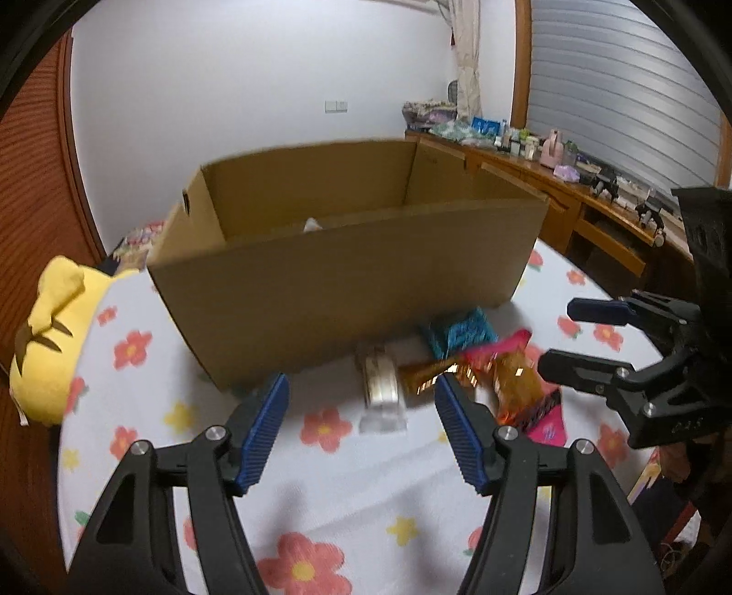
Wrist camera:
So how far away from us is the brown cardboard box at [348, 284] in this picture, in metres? 0.172 m
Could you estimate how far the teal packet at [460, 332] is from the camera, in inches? 9.0 in
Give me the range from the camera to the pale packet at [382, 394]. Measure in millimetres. 188 mm
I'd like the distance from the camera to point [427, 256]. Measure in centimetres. 18.2 cm
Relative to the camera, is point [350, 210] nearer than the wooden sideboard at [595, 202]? yes
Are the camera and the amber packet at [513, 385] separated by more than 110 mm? yes
